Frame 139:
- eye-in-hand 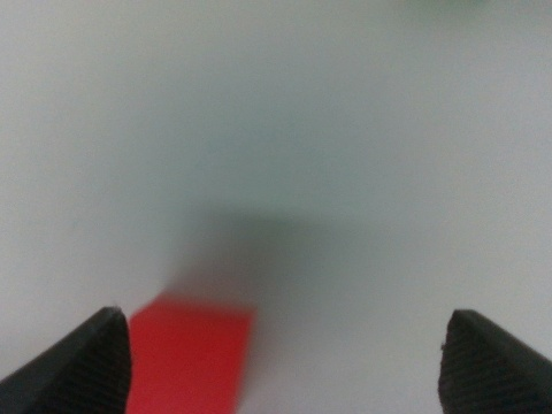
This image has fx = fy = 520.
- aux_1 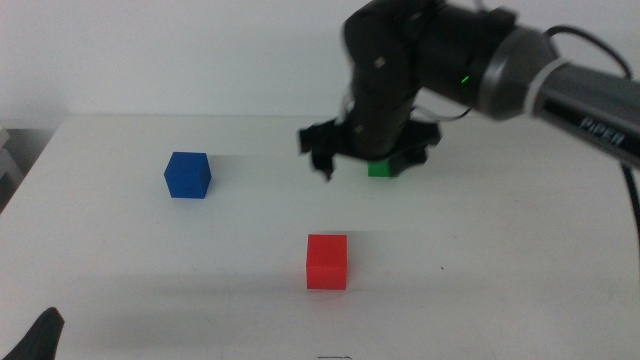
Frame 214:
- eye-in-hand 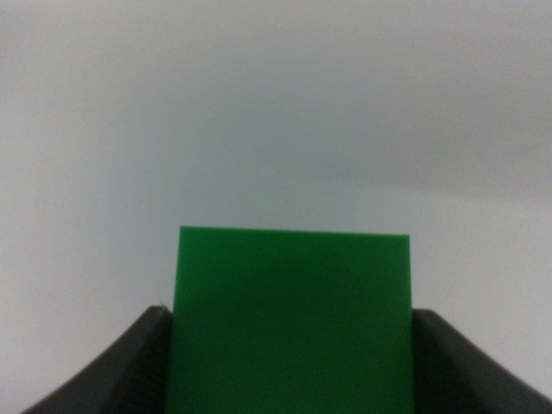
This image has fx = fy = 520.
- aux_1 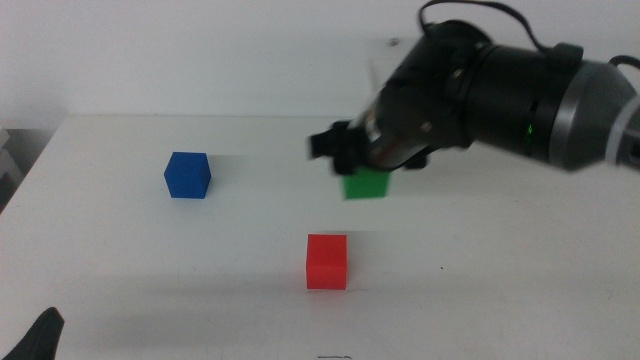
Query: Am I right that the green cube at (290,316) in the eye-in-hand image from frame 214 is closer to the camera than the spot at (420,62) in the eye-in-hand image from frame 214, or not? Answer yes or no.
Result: Yes
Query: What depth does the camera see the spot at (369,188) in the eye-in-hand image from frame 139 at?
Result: 26 cm
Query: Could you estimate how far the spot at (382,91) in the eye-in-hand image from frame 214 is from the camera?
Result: 32 cm
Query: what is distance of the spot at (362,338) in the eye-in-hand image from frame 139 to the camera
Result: 25 cm
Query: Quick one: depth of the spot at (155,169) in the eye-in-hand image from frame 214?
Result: 30 cm
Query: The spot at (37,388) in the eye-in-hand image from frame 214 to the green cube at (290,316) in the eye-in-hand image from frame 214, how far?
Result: 21 cm
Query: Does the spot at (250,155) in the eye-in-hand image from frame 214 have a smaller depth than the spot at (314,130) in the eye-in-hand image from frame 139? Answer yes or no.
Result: No
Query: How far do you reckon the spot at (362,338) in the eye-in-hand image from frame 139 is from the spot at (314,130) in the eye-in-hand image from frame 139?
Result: 10 cm
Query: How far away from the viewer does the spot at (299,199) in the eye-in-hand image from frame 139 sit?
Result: 26 cm
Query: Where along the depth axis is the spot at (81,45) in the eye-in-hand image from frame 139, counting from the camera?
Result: 26 cm
